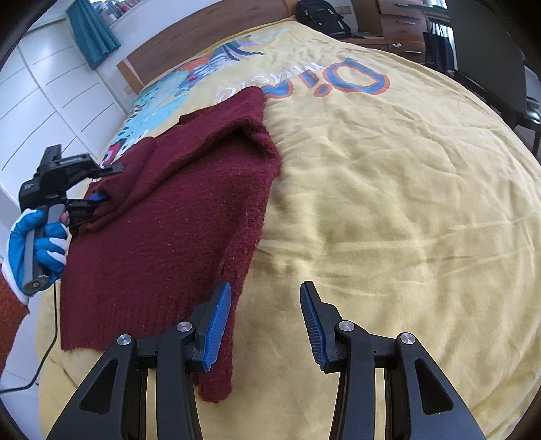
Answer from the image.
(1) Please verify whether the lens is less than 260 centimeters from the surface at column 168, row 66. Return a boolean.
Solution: True
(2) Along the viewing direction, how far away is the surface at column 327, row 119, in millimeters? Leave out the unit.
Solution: 229
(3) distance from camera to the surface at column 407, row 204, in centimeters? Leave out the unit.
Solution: 14.3
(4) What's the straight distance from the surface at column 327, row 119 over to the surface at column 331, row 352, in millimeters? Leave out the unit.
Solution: 251
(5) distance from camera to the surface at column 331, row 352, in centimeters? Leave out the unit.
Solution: 6.5
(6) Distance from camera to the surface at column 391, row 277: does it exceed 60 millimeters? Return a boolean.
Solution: True
